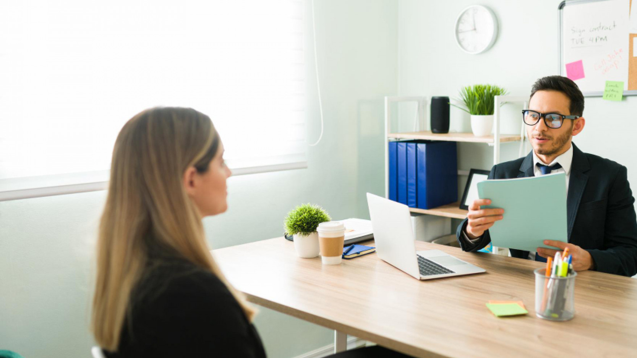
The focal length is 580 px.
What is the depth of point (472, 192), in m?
3.052
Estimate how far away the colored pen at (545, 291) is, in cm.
137.6
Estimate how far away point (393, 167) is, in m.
3.084
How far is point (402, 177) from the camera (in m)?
3.039
